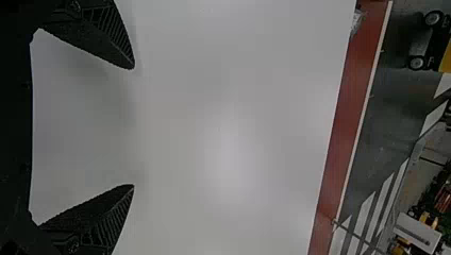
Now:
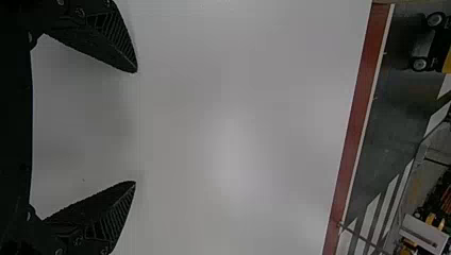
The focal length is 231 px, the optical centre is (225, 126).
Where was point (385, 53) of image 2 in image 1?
[382, 51]
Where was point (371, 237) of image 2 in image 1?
[365, 235]
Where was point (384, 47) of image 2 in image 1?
[381, 45]
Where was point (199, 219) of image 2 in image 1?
[171, 207]
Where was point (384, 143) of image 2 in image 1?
[380, 142]
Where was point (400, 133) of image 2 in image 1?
[396, 132]
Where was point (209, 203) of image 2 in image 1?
[181, 191]
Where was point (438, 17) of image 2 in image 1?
[436, 16]
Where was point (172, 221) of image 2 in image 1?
[140, 208]
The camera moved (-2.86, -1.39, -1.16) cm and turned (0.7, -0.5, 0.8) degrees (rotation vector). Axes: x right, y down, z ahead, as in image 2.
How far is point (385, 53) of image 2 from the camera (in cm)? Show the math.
Same point in image 1: (382, 51)
Lens distortion: small
Corrected for the turn = (382, 51) rotated by (-0.7, 0.5, -0.8) degrees = (383, 51)
Disparity in x = 383 - 385 = -2 px, too small to triangulate
Depth ≈ 253.1 cm
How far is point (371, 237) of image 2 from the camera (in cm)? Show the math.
Same point in image 1: (365, 235)
Lens distortion: small
Corrected for the turn = (365, 235) rotated by (-0.7, 0.5, -0.8) degrees = (370, 237)
Disparity in x = 370 - 371 = -1 px, too small to triangulate
Depth ≈ 453.5 cm
